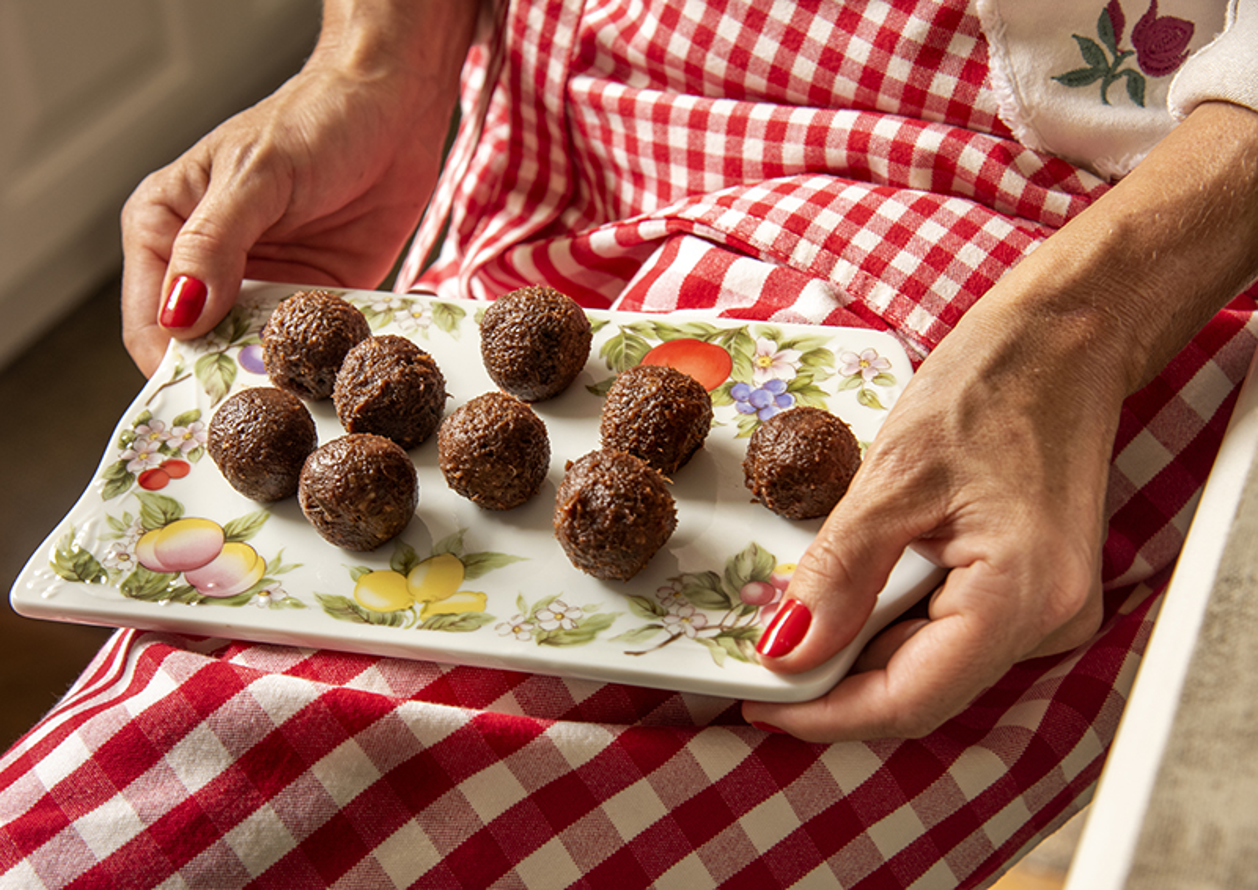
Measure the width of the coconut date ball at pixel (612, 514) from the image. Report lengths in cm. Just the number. 3.4
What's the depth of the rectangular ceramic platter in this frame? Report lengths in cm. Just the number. 44.4
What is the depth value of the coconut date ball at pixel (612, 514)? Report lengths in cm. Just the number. 41.7
